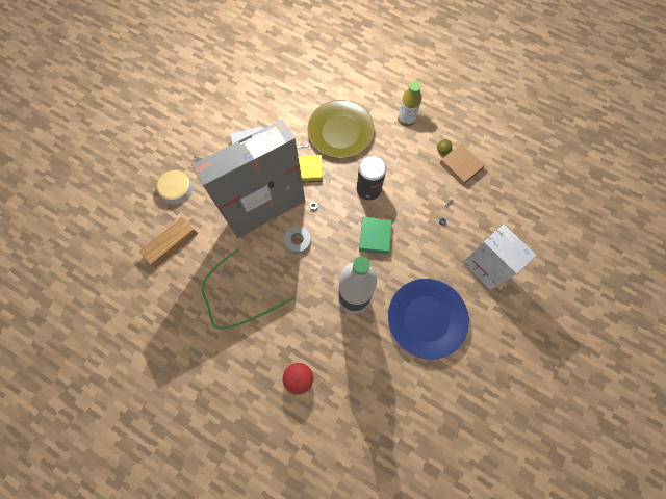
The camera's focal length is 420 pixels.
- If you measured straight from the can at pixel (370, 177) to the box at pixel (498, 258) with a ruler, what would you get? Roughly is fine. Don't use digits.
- three hundred thirty-eight millimetres
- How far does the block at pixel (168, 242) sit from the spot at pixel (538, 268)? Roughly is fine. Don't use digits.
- nine hundred eighteen millimetres
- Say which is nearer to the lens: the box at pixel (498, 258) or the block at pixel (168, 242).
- the box
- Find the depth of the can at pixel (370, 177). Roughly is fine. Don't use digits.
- nine hundred eighty-four millimetres
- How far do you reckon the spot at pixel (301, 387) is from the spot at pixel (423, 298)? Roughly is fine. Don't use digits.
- three hundred fifty-five millimetres
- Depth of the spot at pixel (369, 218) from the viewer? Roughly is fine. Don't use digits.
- one thousand fifty-four millimetres
